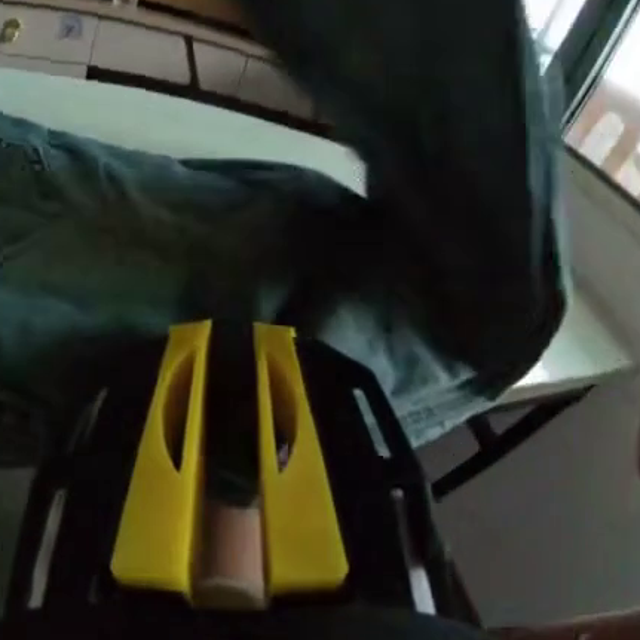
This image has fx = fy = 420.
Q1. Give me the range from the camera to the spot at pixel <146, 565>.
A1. 2.2in

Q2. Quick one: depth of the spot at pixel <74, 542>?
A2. 2.2in

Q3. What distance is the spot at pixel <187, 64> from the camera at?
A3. 39.6in

